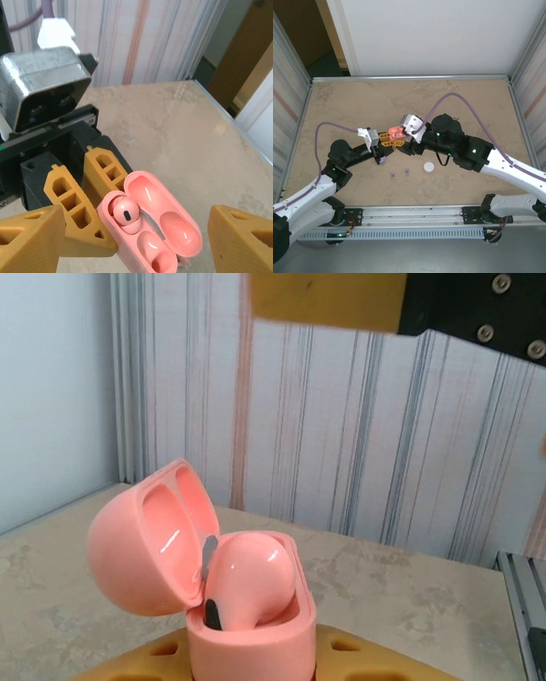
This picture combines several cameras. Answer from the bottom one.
Is the gap between the camera and pixel 3,450 smaller than 420 millimetres? True or false?
Answer:
False
Tell me how far into the scene pixel 15,540 sits, measured from the camera. Roughly is fine. Don't use digits.
Answer:
Six hundred thirty millimetres
depth of pixel 77,536
Roughly is fine. Don't use digits.
Answer:
Six hundred fifty-four millimetres
Which is farther out, pixel 479,343 or pixel 155,485?
Answer:
Pixel 479,343
In this picture, how far from the camera is pixel 104,334? Roughly is fine. Don't use digits.
Answer:
Eight hundred seventy-eight millimetres
Tell me how far it is between pixel 479,343 and pixel 104,334. Roughly is fine. Don't use digits.
Answer:
Eight hundred eighty-one millimetres
Find the depth of pixel 205,294. Roughly is fine. Don't use digits.
Answer:
Seven hundred eighty-three millimetres
